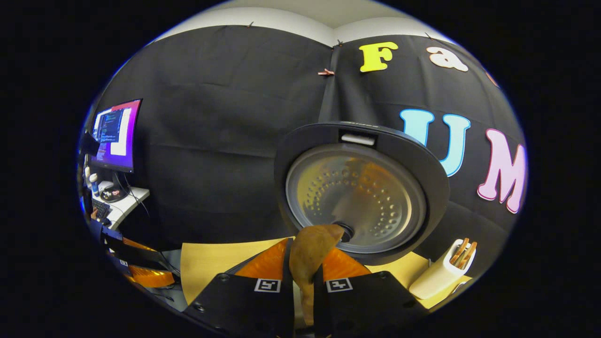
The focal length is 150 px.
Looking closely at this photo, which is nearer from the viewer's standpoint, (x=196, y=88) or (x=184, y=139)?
(x=196, y=88)

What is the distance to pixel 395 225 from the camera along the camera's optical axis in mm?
154

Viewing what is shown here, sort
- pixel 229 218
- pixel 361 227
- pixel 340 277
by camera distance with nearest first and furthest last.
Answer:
1. pixel 340 277
2. pixel 361 227
3. pixel 229 218

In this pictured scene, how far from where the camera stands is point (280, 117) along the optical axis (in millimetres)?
867

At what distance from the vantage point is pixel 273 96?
2.691 feet

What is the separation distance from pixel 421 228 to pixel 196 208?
3.588 ft

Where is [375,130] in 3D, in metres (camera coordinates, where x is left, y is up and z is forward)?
(-0.063, 0.041, 0.114)

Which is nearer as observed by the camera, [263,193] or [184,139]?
[184,139]

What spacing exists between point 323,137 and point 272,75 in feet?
2.968

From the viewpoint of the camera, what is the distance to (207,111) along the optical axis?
668 mm

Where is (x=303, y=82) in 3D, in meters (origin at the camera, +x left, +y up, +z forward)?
(-0.007, 0.619, 0.759)

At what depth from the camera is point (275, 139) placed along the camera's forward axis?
89.8 centimetres

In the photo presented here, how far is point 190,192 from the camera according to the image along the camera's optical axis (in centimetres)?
75.4

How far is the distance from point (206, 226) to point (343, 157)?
3.620 feet

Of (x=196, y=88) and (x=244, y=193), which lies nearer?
(x=196, y=88)

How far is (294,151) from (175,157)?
33.79 inches

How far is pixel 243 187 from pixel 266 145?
349mm

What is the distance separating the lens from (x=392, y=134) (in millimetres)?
105

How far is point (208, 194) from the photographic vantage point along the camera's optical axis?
0.837 metres

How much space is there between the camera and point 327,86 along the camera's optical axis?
730 mm

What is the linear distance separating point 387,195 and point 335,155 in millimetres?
77

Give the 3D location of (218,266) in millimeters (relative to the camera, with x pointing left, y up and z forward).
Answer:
(253, -320, 315)

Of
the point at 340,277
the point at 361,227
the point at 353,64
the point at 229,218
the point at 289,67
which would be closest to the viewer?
the point at 340,277
